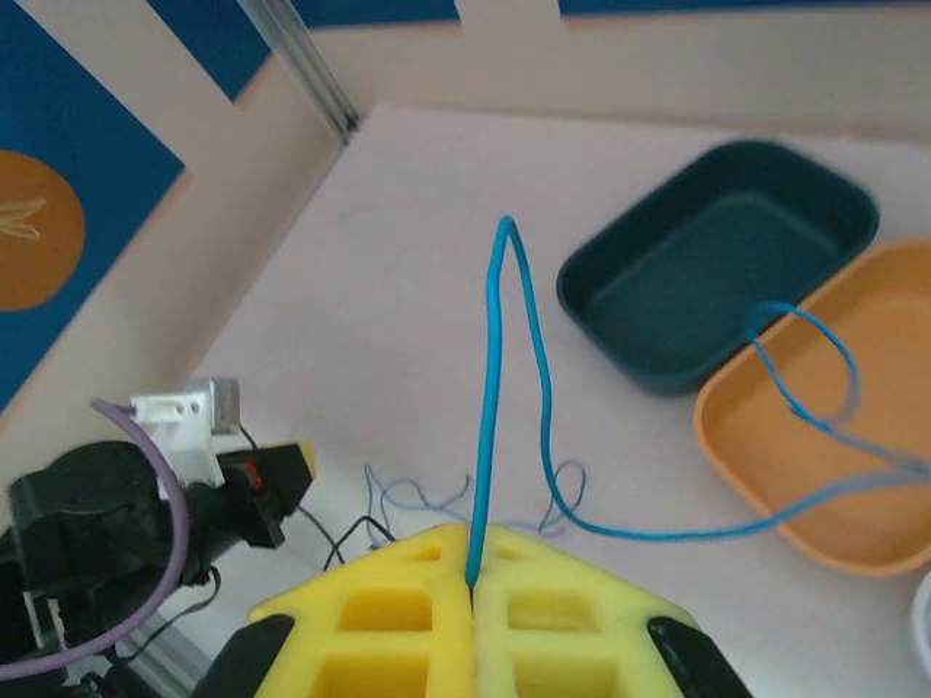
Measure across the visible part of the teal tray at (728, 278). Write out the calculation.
Actual span ≈ 13.9 cm
Edges: (660, 185), (760, 304)
Apparent span = √((760 - 660)² + (304 - 185)²) = 155 px
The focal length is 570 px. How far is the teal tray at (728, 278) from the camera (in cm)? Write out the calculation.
Depth = focal length × actual span / apparent span = 570 × 13.9 / 155 = 51.1 cm
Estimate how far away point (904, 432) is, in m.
0.417
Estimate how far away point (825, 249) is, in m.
0.501
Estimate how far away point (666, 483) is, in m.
0.463
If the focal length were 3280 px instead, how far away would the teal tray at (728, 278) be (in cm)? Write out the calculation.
Depth = focal length × actual span / apparent span = 3280 × 13.9 / 155 = 294.1 cm
